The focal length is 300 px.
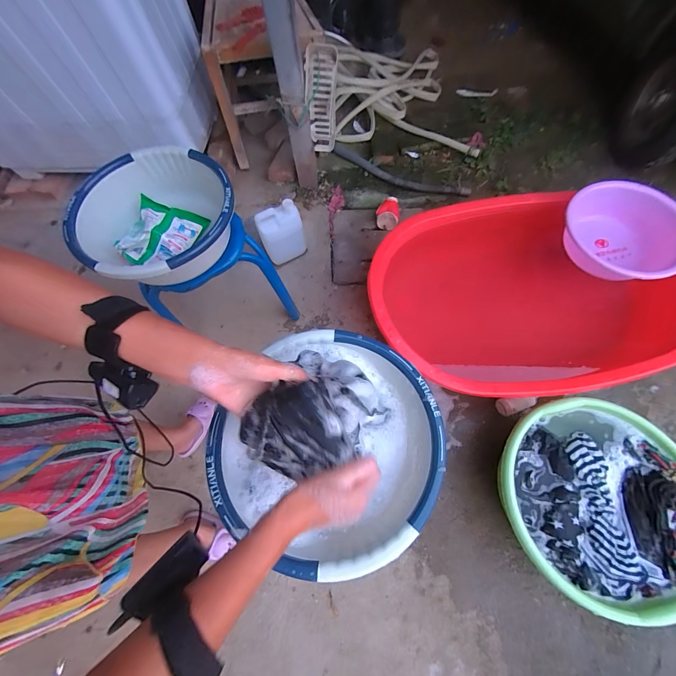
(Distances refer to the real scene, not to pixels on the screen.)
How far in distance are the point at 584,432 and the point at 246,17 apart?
5.672 feet

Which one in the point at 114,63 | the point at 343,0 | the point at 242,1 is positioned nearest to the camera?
the point at 114,63

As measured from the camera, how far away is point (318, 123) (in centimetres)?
113.6

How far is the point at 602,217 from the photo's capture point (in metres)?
0.964

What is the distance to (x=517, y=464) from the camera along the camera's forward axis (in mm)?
812

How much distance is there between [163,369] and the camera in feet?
0.983

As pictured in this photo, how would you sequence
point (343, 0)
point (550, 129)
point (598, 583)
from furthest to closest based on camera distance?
point (343, 0)
point (550, 129)
point (598, 583)

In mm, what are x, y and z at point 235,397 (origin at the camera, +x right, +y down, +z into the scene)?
(-111, 65, 331)

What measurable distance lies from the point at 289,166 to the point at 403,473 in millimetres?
1334

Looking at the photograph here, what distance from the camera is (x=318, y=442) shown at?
0.330 meters

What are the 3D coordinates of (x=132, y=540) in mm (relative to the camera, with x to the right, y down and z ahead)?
(-405, 399, 598)

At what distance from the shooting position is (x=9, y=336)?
4.109ft

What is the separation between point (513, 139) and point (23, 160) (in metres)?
2.112

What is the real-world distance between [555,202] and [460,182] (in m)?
0.420

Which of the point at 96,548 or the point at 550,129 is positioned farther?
the point at 550,129

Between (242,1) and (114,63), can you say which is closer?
(114,63)

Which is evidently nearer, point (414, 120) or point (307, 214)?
point (307, 214)

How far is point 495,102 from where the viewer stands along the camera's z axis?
147.0cm

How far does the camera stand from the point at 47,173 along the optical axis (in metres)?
1.365

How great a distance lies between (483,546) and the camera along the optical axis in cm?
87.6

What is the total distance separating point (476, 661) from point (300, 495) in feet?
3.018

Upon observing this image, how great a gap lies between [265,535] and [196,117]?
1.580 metres

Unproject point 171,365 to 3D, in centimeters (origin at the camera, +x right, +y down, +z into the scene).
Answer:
(-16.2, 2.6, 29.5)
